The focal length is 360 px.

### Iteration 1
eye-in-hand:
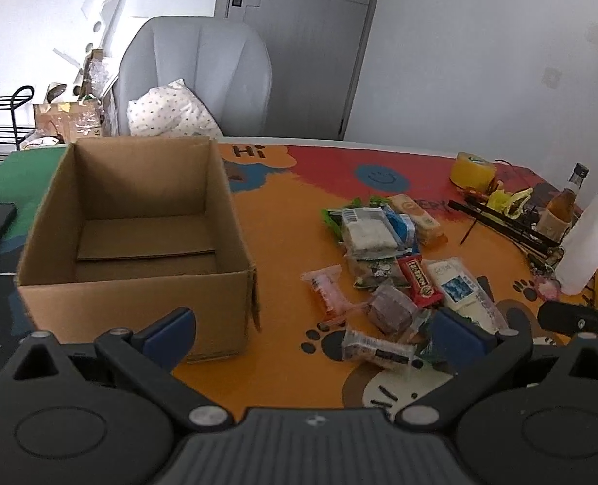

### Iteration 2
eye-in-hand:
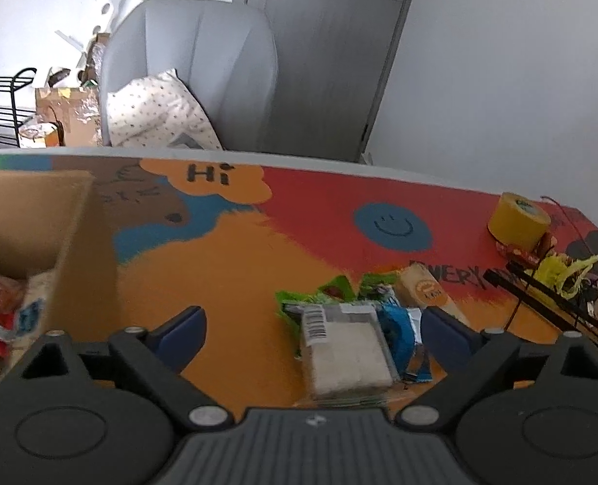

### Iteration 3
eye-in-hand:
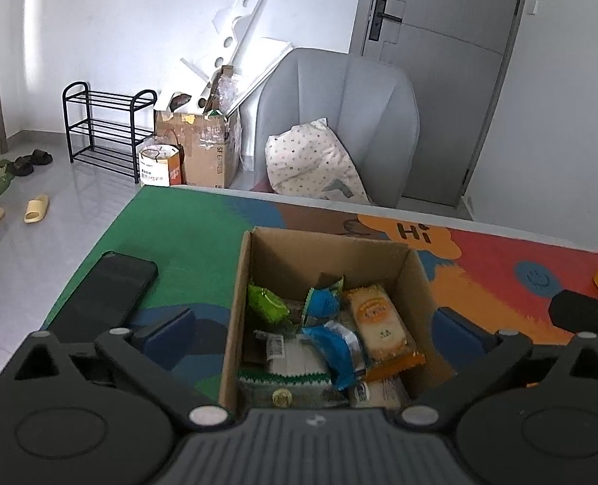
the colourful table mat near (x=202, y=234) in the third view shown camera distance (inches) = 19
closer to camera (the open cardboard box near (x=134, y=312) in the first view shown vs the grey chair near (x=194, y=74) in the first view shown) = open cardboard box
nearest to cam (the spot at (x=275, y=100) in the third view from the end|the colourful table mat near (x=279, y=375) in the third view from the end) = colourful table mat near (x=279, y=375) in the third view from the end
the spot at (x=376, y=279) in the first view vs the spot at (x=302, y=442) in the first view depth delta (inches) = 12
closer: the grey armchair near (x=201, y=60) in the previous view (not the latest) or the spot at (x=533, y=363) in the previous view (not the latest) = spot at (x=533, y=363) in the previous view (not the latest)
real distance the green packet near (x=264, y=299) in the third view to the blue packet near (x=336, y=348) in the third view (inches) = 3
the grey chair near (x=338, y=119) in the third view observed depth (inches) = 42
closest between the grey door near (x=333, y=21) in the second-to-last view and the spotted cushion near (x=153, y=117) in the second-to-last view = spotted cushion
